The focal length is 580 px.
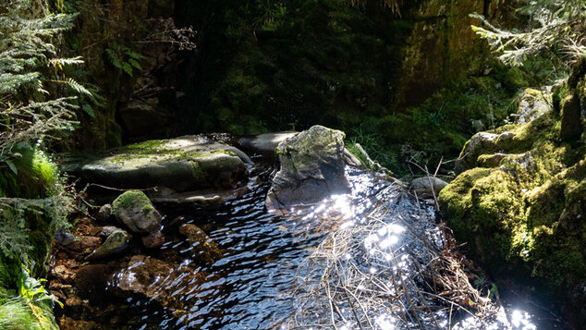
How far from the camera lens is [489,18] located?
12630mm

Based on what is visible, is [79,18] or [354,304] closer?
[354,304]

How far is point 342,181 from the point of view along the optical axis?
953 centimetres

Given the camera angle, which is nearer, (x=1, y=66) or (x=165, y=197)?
(x=1, y=66)

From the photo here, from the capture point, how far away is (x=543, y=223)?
602cm

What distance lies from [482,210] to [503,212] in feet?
0.99

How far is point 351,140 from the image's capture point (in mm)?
11464

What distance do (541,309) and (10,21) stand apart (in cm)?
542

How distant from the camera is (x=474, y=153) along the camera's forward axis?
8527 mm

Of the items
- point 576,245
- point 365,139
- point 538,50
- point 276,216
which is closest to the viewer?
point 576,245

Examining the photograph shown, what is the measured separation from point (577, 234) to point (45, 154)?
6.24 metres

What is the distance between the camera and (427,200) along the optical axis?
28.5 ft

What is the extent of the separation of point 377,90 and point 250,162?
129 inches

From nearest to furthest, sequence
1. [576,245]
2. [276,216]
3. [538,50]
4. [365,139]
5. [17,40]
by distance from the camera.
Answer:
[17,40]
[576,245]
[538,50]
[276,216]
[365,139]

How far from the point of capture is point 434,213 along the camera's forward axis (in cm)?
827

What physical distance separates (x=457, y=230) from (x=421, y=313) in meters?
1.55

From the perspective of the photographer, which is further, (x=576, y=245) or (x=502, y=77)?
(x=502, y=77)

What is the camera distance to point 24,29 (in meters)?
4.71

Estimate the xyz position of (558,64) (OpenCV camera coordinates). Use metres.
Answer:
(4.48, -1.68, 9.53)

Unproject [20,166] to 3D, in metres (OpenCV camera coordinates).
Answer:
(-2.71, 0.06, 6.41)

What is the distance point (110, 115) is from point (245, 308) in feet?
19.9

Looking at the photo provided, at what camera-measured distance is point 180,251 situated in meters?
8.05

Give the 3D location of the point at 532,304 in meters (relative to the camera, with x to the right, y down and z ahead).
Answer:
(2.60, 1.50, 5.89)
